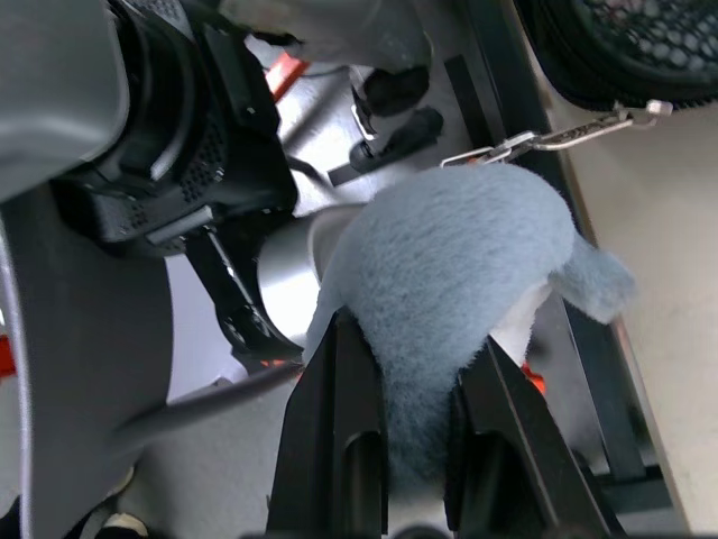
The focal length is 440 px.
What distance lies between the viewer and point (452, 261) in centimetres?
7.3

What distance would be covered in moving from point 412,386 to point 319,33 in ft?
1.279

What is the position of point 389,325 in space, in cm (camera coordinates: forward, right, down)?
(7.4, 0.6, 0.9)

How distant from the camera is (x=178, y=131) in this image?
0.214 meters

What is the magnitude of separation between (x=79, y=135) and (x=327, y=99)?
0.902m

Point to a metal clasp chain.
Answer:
[562,133]

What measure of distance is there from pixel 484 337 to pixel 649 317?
0.116m

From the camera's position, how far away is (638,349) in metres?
0.155

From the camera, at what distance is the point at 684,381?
0.153 m

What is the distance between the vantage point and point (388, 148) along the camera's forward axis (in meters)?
0.972

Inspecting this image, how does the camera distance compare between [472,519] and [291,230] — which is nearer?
[472,519]

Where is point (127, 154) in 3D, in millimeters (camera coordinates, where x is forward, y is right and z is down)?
(199, -102, -52)

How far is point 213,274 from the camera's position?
0.267 meters

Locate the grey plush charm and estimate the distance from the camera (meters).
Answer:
(448,247), 0.074 meters

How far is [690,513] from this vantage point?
0.512ft

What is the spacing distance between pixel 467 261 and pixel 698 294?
0.125 metres

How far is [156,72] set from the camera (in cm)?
19.5

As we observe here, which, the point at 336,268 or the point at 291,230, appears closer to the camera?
the point at 336,268

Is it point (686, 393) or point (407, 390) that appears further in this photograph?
point (686, 393)
